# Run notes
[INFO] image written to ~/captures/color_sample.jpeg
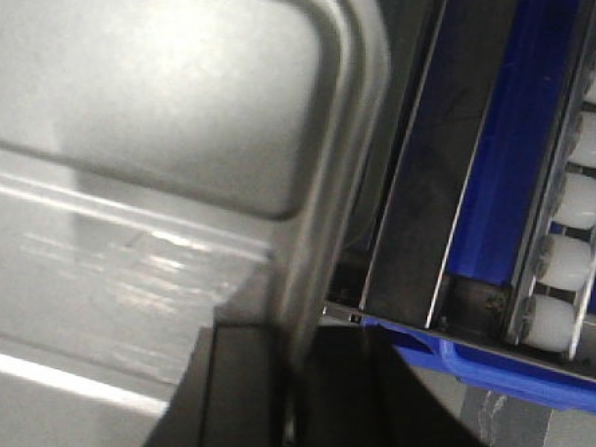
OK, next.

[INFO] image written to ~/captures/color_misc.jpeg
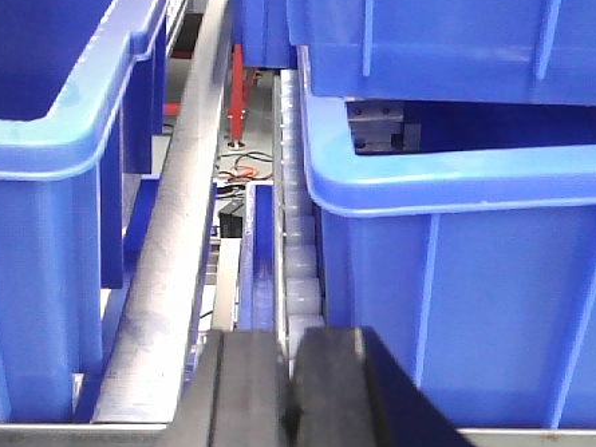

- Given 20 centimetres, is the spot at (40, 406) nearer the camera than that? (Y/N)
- N
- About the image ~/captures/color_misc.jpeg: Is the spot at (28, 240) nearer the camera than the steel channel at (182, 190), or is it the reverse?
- the spot at (28, 240)
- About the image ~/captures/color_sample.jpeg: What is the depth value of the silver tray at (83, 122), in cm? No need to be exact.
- 12 centimetres
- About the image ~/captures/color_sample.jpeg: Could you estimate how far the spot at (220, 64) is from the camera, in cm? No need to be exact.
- 11 centimetres
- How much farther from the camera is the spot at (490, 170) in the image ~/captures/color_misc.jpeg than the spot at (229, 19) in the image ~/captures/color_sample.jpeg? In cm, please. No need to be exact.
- 13 centimetres
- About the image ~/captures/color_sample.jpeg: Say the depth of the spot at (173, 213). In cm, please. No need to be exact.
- 12 centimetres
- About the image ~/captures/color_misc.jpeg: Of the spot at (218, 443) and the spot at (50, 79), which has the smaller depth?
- the spot at (218, 443)
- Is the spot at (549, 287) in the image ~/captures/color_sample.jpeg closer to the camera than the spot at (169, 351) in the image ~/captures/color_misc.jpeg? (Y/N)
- N
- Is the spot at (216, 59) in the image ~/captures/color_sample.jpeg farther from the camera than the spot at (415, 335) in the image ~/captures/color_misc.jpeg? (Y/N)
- N
